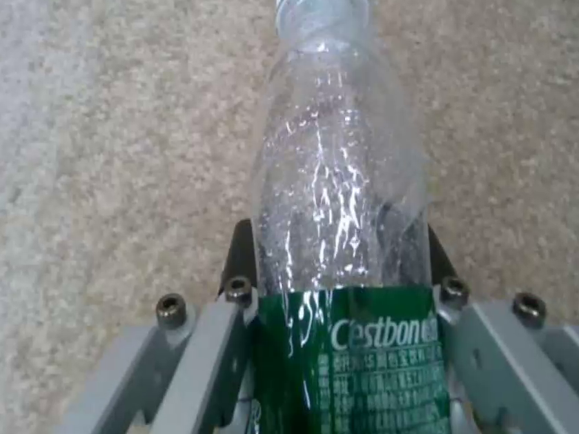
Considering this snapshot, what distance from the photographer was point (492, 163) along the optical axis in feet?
0.43

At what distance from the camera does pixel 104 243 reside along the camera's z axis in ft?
0.48

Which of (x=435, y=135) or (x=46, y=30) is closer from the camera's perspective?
(x=435, y=135)

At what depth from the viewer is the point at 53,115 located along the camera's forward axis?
0.17 metres

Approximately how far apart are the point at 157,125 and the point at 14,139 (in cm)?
7.8

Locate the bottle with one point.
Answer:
(339, 180)

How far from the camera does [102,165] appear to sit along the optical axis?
0.523ft

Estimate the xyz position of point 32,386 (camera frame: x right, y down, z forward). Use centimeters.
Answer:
(-10.1, 5.0, 13.2)

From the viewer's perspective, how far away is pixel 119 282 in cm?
14.0

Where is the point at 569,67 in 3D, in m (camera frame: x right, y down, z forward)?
(0.119, -0.048, 0.140)

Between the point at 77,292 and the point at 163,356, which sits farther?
the point at 77,292

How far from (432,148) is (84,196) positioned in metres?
0.15

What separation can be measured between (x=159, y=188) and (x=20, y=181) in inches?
2.88

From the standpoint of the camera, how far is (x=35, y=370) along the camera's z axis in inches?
5.27

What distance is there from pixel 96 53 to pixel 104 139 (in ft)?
0.15

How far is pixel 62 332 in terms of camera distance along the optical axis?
0.450 feet

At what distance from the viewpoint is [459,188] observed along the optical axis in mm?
131
